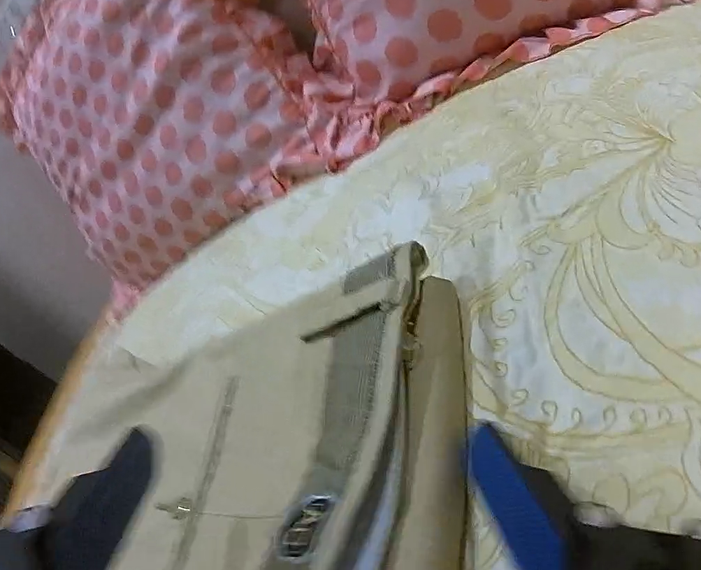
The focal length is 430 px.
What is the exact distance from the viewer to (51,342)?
3.295 ft

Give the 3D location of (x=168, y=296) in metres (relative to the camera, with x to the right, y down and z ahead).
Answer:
(-0.211, 0.012, 0.468)

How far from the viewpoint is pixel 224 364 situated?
23.8 centimetres

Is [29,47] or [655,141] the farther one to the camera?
[29,47]

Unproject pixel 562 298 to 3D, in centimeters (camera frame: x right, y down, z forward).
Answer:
(7.5, 0.4, 13.9)

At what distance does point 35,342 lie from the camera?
1.02m

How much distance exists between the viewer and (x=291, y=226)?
346 millimetres

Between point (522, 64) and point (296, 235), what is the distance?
0.725ft

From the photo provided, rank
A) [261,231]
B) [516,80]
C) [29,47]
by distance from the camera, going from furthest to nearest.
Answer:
[29,47]
[261,231]
[516,80]

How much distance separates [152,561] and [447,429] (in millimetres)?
167

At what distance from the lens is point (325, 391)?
6.65 inches

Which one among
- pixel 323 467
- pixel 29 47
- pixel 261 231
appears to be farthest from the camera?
pixel 29 47

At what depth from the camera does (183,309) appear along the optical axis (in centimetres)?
40.2

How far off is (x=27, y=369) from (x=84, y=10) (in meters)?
0.83

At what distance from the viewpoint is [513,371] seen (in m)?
0.13

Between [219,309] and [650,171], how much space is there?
0.31 m

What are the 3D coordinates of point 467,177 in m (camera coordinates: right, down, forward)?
(0.064, -0.058, 0.223)

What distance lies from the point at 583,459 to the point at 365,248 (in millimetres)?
172

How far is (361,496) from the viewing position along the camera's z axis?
4.53 inches

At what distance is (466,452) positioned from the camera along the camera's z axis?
4.81 inches

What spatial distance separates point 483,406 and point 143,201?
0.48m

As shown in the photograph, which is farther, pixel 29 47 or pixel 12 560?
pixel 29 47

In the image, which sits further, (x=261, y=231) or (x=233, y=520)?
(x=261, y=231)
